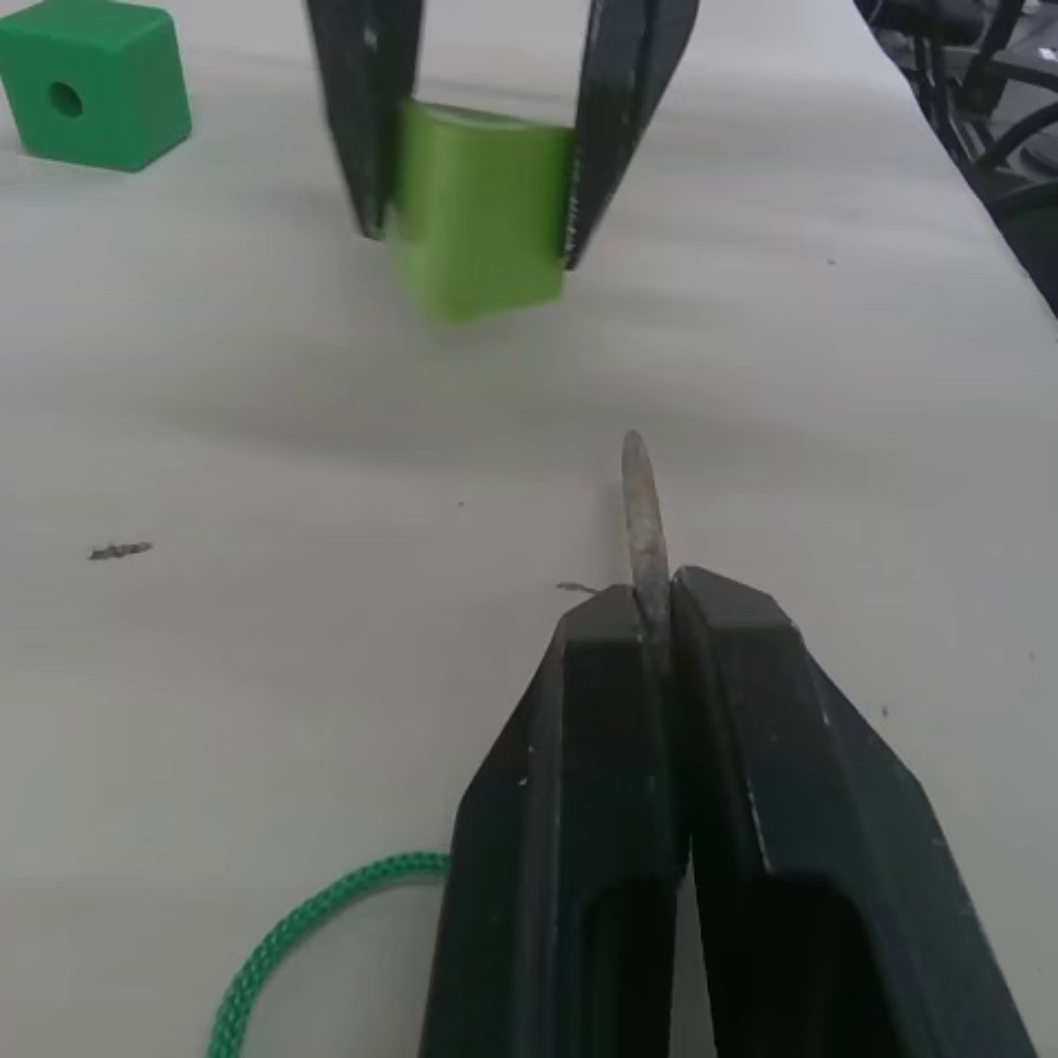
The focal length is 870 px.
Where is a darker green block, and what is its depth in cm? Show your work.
Location: (84, 84)
Edges: (9, 102), (182, 67)
Apparent size = sqrt((182 - 9)**2 + (102 - 67)**2) = 177 px
Real size ~ 3.9 cm
Distance = focal length * real size / apparent size = 870 * 3.9 / 177 = 19.2 cm
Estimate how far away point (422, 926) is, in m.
0.083
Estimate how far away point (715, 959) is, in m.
0.068
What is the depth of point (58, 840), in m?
0.086
